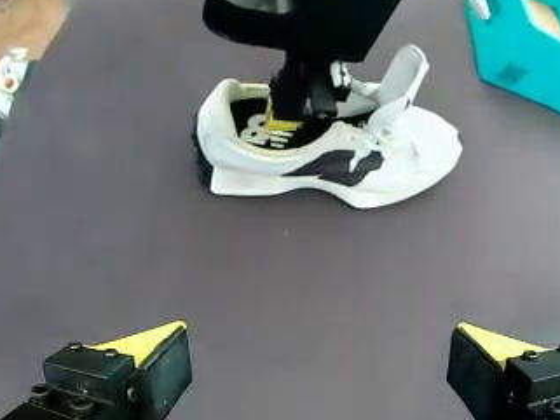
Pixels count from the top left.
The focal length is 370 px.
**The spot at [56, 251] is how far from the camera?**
0.340 meters

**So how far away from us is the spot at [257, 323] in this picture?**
0.347 meters

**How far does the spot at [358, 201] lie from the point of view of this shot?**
0.384 meters

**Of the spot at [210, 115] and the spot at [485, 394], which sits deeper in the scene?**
The spot at [210, 115]

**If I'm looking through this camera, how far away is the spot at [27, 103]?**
0.383 meters

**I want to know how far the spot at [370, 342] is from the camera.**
0.353 meters

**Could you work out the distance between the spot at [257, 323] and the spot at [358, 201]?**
0.165 meters

